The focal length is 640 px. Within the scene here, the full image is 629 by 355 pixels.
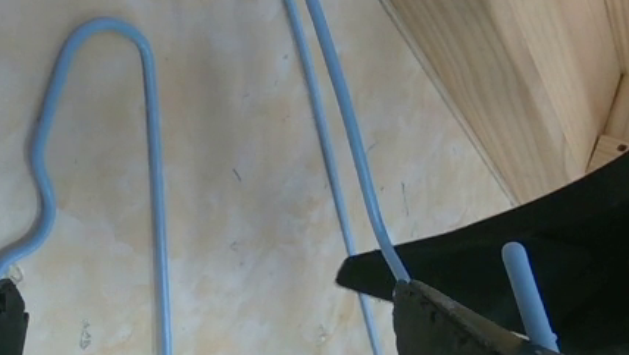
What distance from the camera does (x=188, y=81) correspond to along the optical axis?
9.25 inches

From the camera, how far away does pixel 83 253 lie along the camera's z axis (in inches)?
8.09

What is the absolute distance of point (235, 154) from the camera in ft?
0.86

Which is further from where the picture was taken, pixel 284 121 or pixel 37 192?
pixel 284 121

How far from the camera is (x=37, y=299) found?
0.19 m

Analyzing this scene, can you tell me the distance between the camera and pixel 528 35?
49.2cm

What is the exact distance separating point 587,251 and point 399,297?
76 millimetres

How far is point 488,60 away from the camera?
361 millimetres

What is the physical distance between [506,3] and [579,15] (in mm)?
291

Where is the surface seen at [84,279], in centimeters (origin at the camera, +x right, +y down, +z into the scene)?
(-7.9, 3.5, 20.8)

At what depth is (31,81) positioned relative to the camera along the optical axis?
0.18 meters

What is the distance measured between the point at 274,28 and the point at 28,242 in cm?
13.9

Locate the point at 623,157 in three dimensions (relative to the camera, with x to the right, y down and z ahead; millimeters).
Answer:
(87, -5, 199)

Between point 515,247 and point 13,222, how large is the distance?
0.488 feet

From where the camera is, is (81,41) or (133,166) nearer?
(81,41)

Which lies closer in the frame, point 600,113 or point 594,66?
point 594,66

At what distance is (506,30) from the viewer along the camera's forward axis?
33.8 cm
